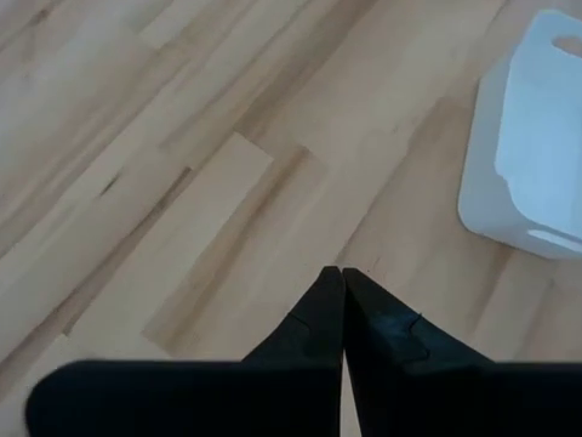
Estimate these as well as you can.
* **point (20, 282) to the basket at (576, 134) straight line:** 53 centimetres
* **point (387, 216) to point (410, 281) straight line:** 6 centimetres
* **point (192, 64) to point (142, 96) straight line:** 5 centimetres
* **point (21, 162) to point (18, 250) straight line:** 7 centimetres
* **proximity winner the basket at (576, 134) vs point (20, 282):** Point (20, 282)
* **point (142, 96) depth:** 33 centimetres
